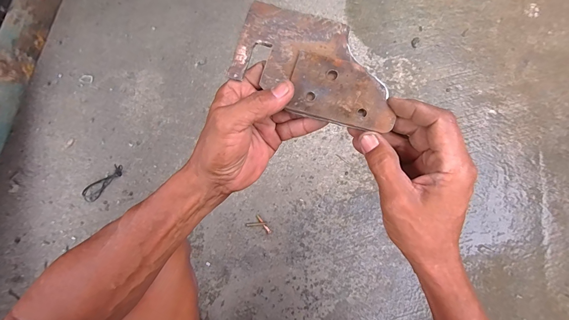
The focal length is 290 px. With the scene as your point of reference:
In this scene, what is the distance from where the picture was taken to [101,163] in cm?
74.0

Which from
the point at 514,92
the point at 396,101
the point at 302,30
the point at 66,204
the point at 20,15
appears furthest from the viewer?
the point at 514,92

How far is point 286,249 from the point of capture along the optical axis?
2.246 ft

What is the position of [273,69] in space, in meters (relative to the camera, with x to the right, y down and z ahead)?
(-0.010, -0.084, 0.269)

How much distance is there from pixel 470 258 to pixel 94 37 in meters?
1.175

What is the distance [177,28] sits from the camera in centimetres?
86.5

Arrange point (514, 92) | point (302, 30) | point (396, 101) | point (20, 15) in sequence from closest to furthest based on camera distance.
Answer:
1. point (396, 101)
2. point (302, 30)
3. point (20, 15)
4. point (514, 92)

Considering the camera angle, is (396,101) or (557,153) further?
(557,153)

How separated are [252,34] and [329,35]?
0.235ft

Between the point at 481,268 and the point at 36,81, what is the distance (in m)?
1.249

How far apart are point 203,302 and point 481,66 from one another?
3.149 ft

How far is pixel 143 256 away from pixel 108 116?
0.639m

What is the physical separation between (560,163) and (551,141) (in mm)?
60

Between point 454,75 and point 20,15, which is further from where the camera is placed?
point 454,75

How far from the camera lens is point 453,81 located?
0.817 metres

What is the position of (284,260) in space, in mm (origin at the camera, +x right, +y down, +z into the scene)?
(-1, 233, 678)

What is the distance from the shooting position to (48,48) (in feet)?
2.828

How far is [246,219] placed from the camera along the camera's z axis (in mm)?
703

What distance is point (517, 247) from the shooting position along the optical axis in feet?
2.252

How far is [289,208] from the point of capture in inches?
27.95

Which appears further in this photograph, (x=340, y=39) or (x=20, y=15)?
(x=20, y=15)

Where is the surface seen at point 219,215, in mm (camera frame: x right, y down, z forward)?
(-157, 135, 707)

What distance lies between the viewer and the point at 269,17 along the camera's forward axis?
0.901 ft
